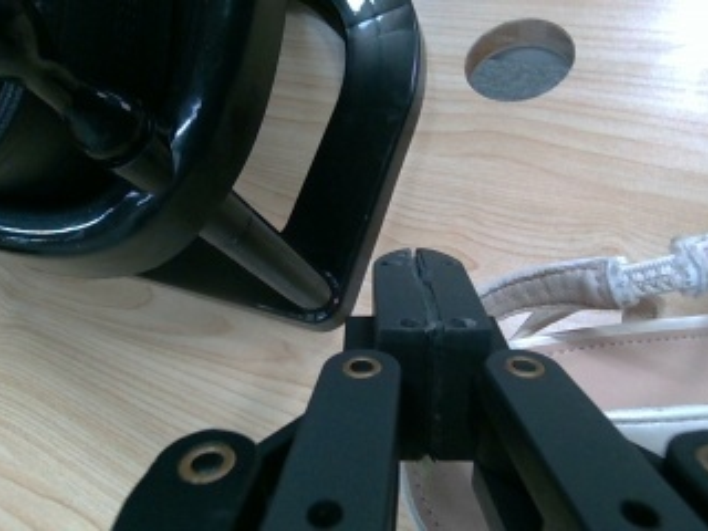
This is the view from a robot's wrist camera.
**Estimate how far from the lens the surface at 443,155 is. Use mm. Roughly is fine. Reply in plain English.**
The surface at 443,155 is at a depth of 215 mm.

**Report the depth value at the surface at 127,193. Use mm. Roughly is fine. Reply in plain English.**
The distance from the camera to the surface at 127,193 comes out to 115 mm.

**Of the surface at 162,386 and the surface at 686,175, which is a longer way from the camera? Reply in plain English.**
When the surface at 162,386 and the surface at 686,175 are compared by camera distance, the farther is the surface at 162,386.

